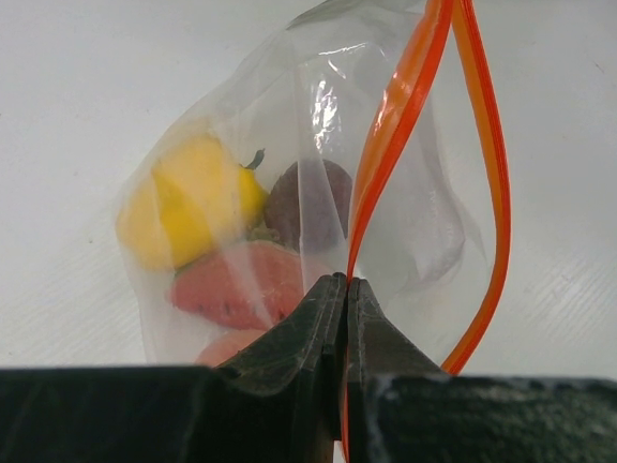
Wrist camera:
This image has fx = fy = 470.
quick q: the spot at <483, 302> under 790 millimeters from the cam?
[A] Yes [B] No
Answer:
A
Camera-to-spot at <592, 110> range?
[A] 1829 millimeters [B] 391 millimeters [C] 846 millimeters
Answer:
B
Which lies at a shorter distance from the camera: the spot at <225, 96> or the spot at <162, 419>?
[A] the spot at <225, 96> [B] the spot at <162, 419>
Answer:
B
Please tell me the depth of the spot at <571, 250> as seen from the camera.
[A] 839 millimeters [B] 537 millimeters [C] 344 millimeters
Answer:
C
Now find how far the spot at <449, 155> is from the spot at <592, 110>.
[A] 151 millimeters [B] 65 millimeters [C] 99 millimeters [D] 43 millimeters
Answer:
A
